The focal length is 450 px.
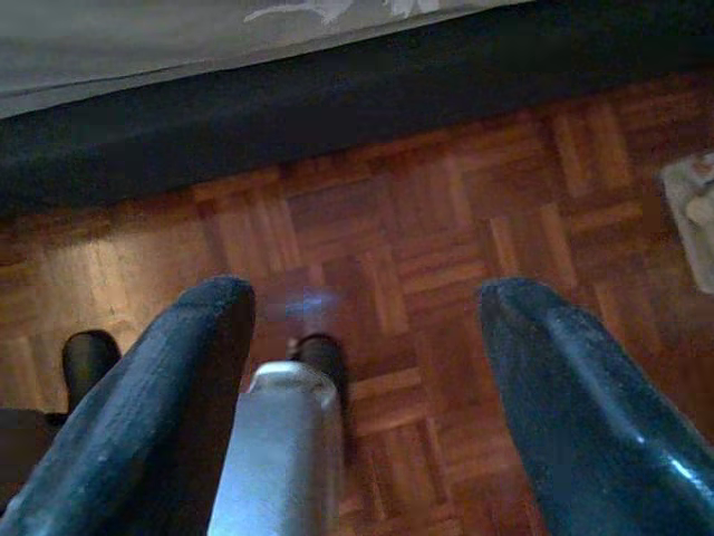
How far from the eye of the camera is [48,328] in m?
0.638

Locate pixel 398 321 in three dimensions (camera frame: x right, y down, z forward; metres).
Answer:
(0.056, 0.084, 0.665)

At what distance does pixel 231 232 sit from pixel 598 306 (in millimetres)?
560

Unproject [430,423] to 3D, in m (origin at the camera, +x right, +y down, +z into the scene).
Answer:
(0.102, 0.234, 0.661)

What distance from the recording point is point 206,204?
2.137 ft

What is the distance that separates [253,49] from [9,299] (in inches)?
21.51

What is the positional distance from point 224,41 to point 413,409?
0.531 m

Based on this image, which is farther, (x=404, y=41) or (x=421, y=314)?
(x=421, y=314)

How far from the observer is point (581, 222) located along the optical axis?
0.677m

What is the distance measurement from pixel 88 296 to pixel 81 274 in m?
0.033

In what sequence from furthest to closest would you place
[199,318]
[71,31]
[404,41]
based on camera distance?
[404,41]
[71,31]
[199,318]

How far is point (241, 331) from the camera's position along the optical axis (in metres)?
0.090

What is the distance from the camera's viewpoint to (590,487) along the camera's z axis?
0.061m

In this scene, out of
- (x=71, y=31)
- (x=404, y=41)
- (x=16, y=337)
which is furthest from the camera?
(x=16, y=337)

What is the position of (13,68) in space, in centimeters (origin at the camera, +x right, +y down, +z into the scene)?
(-23.2, -13.1, 29.8)

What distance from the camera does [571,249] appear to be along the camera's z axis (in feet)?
2.222

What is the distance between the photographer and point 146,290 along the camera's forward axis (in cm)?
64.8

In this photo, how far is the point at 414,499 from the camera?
0.660 metres

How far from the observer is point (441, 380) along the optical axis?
0.664m

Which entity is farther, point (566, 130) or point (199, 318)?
point (566, 130)

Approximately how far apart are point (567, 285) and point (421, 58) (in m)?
0.434

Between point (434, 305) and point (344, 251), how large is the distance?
156 mm

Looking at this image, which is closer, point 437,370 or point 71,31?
point 71,31
